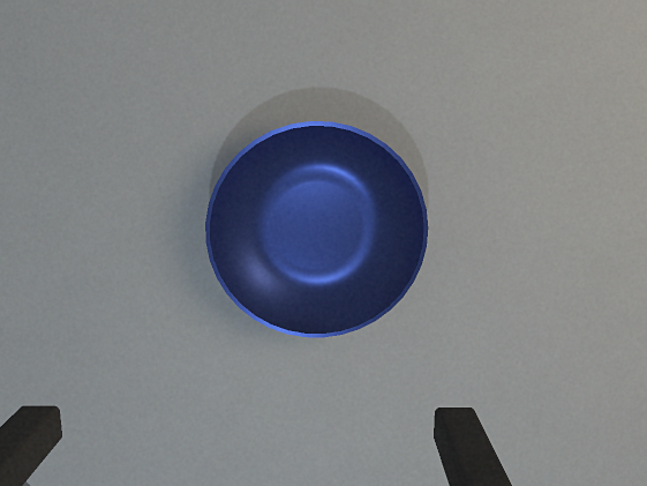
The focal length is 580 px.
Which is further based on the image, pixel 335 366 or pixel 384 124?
pixel 335 366

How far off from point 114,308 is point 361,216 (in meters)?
0.199

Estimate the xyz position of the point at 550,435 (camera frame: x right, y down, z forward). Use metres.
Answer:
(0.191, 0.162, 0.485)

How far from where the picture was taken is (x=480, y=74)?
406 mm

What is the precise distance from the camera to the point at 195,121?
1.332 ft

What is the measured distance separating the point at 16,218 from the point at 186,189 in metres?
0.124

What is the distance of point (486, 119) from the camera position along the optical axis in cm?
41.4

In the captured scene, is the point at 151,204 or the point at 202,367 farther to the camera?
the point at 202,367

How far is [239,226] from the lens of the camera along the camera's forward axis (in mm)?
416

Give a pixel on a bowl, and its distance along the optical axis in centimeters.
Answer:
(316,229), 42.6 centimeters

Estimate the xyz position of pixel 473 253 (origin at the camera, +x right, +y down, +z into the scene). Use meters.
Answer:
(0.114, 0.008, 0.440)

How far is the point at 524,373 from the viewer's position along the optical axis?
18.45 inches

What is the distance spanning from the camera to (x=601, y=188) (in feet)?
1.415

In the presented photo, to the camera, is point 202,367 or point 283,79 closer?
point 283,79

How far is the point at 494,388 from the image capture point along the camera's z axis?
471 mm

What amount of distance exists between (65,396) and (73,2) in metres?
0.291

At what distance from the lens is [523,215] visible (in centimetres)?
43.4

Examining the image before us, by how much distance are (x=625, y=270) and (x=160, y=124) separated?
367 millimetres
